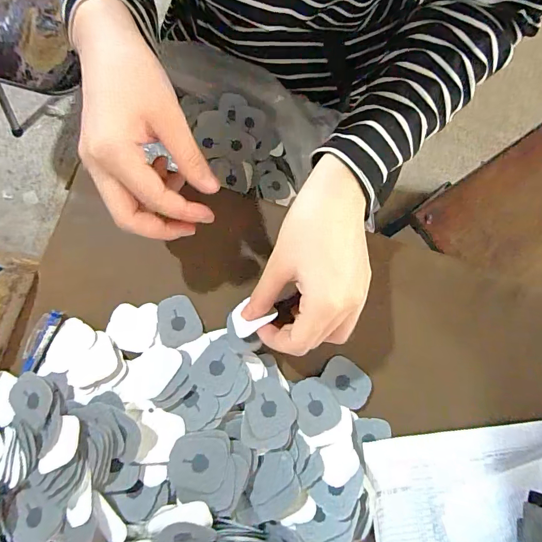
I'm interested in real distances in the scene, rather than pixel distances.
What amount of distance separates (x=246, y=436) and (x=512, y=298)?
235mm

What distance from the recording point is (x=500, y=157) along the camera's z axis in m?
0.540

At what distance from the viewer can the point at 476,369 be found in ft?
1.024

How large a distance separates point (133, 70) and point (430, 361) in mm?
306

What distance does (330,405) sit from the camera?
0.304 meters

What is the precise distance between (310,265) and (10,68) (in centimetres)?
77.6

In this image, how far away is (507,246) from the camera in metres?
0.519

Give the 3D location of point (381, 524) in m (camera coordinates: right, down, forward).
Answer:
(0.084, 0.187, 0.303)

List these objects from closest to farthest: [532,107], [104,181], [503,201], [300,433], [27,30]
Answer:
[104,181] < [300,433] < [503,201] < [27,30] < [532,107]

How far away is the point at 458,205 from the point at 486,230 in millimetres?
52

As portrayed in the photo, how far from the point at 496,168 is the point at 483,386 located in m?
0.372

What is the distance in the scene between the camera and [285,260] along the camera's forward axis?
0.897 ft

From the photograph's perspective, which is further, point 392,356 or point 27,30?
point 27,30

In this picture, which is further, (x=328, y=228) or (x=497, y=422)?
(x=497, y=422)

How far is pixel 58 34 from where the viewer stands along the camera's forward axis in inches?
27.19

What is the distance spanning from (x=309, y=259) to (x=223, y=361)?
10.8 cm

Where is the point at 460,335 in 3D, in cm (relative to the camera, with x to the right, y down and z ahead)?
(15.7, 5.1, 31.5)

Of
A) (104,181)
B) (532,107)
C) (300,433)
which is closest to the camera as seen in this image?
(104,181)

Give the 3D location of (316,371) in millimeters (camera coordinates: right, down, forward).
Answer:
(37, 78, 313)

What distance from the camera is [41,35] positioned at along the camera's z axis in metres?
0.692

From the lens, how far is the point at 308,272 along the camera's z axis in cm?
25.9

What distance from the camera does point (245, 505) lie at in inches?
11.44

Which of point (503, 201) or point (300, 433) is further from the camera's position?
point (503, 201)
